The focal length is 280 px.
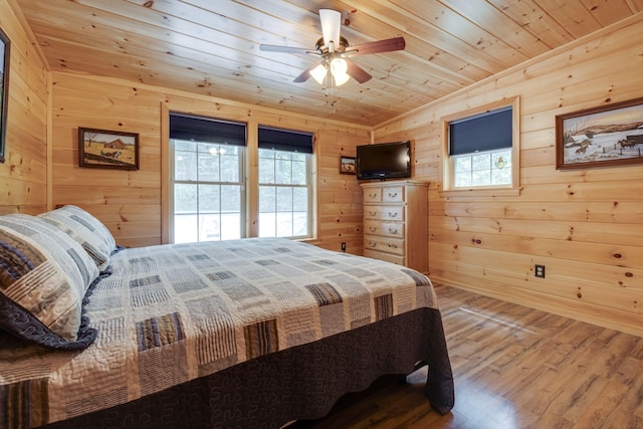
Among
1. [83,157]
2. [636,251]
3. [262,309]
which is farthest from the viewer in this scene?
[83,157]

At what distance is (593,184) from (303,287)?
2697 millimetres

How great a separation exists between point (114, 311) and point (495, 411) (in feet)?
5.73

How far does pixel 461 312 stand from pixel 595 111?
203 cm

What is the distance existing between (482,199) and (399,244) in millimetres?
1070

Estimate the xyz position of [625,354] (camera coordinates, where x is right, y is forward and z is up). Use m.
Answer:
(2.03, 1.91, -0.93)

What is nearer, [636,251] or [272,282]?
[272,282]

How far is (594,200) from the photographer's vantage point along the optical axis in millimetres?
2391

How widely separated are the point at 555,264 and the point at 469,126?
172 cm

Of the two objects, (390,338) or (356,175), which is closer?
(390,338)

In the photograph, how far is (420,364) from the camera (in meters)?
1.49

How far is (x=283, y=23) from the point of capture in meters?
2.07

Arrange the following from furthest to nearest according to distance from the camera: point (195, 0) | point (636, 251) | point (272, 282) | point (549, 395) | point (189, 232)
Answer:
1. point (189, 232)
2. point (636, 251)
3. point (195, 0)
4. point (549, 395)
5. point (272, 282)

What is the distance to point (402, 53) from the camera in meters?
2.51

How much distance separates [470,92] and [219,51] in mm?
2692

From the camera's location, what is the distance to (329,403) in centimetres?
111

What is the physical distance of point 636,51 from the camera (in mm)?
2172

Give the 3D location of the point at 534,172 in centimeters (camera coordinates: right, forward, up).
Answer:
(205, 273, 40)

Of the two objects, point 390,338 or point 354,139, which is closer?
point 390,338

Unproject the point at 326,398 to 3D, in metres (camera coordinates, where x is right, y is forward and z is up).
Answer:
(0.02, 1.10, -0.71)

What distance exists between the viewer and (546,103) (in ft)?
8.71

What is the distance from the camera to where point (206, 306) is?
1.00m

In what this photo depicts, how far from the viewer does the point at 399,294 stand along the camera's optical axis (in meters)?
1.33
